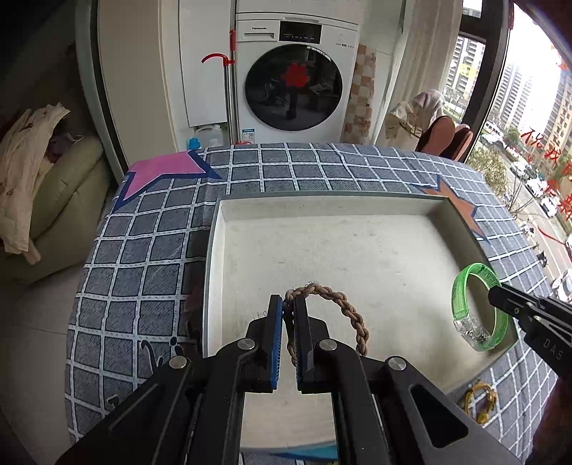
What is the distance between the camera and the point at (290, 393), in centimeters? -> ~13.3 cm
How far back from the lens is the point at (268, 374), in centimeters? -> ~6.9 cm
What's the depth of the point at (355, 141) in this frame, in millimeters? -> ~1260 mm
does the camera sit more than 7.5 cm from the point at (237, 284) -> Yes
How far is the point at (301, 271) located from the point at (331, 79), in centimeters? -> ~111.6 cm
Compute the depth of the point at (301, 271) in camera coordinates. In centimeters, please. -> ~19.6 cm
